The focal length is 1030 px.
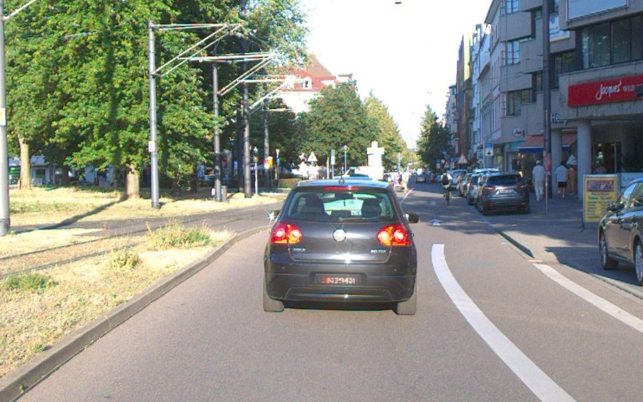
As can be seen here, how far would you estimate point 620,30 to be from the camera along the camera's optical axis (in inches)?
1867

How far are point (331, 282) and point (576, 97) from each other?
37.2m

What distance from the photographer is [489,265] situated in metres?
17.2

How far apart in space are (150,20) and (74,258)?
25041 mm

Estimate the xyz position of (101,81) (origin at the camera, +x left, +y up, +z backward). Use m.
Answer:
(9.59, 4.96, -44.75)

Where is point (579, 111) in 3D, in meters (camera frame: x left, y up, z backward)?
(-11.47, 3.81, -45.85)

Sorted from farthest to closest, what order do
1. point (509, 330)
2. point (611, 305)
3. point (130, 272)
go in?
point (130, 272) > point (611, 305) > point (509, 330)

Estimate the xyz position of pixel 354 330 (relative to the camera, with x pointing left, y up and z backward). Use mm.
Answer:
(-334, -1230, -10287)

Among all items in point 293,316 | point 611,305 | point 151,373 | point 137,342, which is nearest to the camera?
point 151,373

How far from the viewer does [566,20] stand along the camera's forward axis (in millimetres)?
46644

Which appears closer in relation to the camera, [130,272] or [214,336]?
[214,336]

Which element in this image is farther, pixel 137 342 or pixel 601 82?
pixel 601 82

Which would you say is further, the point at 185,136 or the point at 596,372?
the point at 185,136

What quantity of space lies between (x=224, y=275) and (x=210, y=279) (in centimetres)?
50

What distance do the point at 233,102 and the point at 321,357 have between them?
158 ft

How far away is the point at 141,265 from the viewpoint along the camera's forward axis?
624 inches

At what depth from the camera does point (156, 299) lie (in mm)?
12266

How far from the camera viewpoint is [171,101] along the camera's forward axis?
43.6 m

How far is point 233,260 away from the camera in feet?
57.9

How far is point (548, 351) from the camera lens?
9.28 metres

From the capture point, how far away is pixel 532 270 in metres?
16.5

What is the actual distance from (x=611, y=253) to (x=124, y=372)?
10652mm

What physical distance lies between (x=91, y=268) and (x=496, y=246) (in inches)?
370
